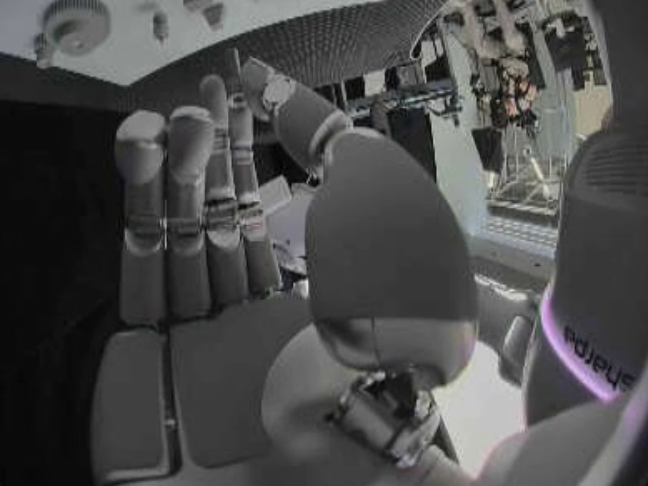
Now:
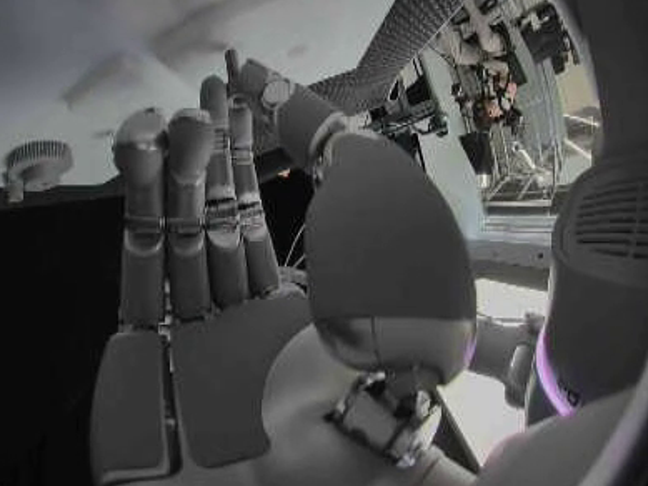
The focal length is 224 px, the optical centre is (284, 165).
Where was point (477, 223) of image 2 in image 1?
[479, 221]
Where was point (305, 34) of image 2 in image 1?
out of view
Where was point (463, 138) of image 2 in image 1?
[476, 132]
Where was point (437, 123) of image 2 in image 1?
[453, 105]
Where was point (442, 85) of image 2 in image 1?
[461, 72]
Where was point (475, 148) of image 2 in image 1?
[486, 145]
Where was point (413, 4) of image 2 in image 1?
out of view
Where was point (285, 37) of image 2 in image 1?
out of view
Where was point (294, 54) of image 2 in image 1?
out of view
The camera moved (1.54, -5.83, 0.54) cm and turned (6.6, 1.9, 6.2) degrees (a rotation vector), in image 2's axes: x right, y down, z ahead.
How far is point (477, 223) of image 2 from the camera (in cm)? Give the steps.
Same point in image 1: (479, 221)
Lens distortion: too large to triangulate
Depth ≈ 273.3 cm
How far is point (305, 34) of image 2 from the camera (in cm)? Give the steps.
Same point in image 1: out of view, so can't triangulate
Depth ≈ 14.7 cm
